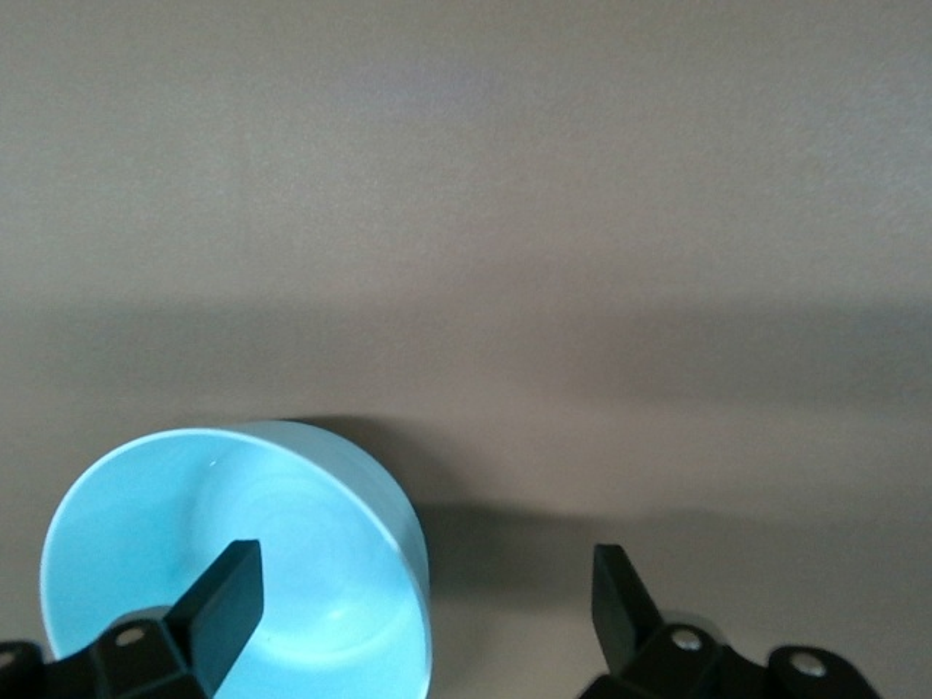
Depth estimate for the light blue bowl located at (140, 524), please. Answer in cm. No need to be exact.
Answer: approximately 19 centimetres
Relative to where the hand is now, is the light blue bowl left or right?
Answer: left
